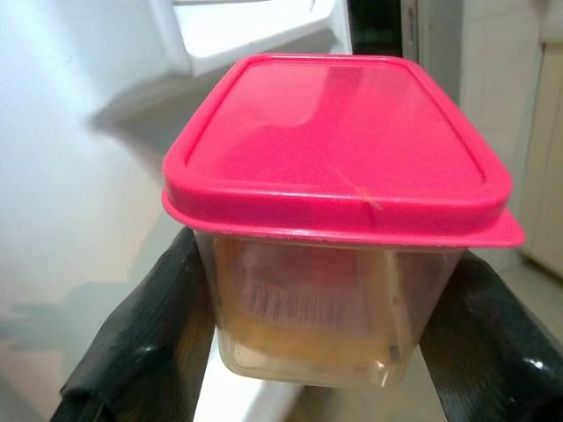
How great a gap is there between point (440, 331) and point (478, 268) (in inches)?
0.63

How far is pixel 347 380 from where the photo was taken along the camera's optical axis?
10.3 centimetres

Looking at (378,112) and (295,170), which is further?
(378,112)

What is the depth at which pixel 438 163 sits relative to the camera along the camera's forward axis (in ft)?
0.225

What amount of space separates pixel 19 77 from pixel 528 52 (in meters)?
1.007

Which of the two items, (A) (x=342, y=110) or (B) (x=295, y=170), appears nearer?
(B) (x=295, y=170)

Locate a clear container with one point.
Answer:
(325,299)

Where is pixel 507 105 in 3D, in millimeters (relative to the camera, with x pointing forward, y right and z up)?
(843, 527, 250)

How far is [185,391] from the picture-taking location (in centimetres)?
6.8

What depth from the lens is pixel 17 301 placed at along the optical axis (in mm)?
131

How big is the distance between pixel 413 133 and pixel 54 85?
11.7cm

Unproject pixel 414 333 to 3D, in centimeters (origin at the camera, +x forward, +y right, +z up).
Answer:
(8.3, 3.0, -2.9)

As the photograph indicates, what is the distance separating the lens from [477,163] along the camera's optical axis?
2.65 inches

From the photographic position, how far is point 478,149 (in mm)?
71

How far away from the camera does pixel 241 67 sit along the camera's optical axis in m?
0.112

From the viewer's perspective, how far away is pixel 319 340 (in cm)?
9.4

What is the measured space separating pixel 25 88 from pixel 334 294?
119mm
